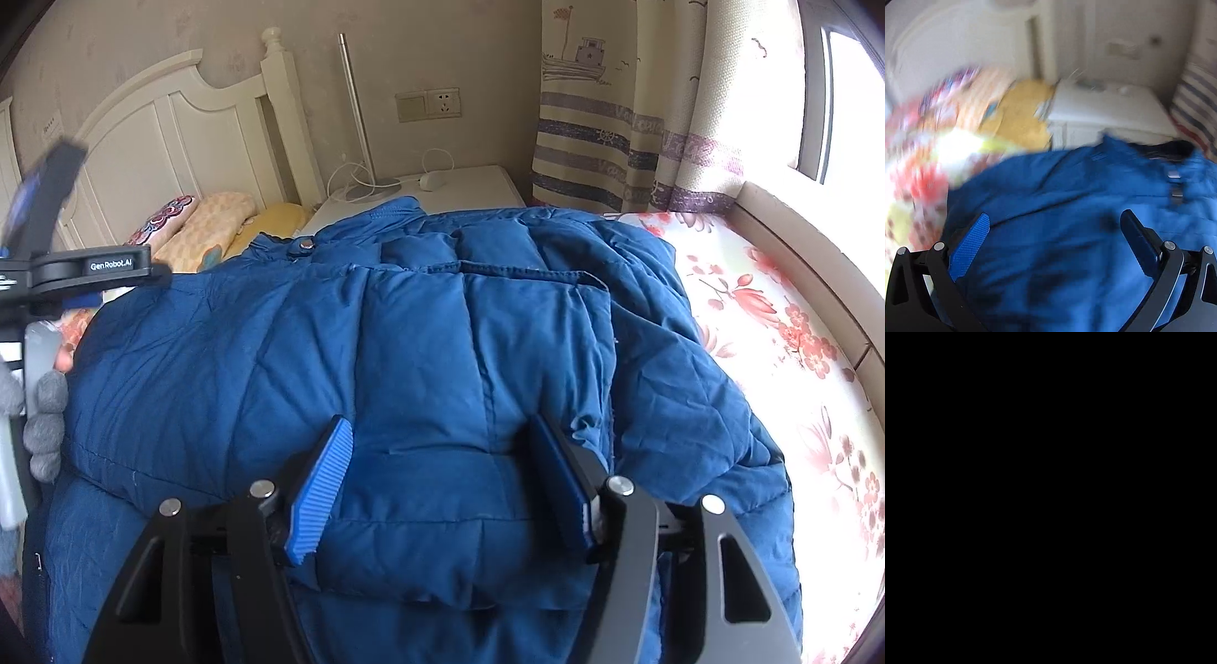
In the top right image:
| distant one of the jacket at (1079, 204), pixel (1062, 87) | Pixel (1062, 87) |
| farther from viewpoint pixel (1071, 118) vs pixel (921, 172) | Pixel (1071, 118) |
| pixel (1044, 119) observed depth | 21.5 inches |
| line length pixel (1071, 118) to pixel (1062, 87) | 10.5 inches |
| pixel (1150, 158) depth estimate | 7.1 inches |
| distant one of pixel (1052, 97), pixel (1084, 124) | Pixel (1052, 97) |
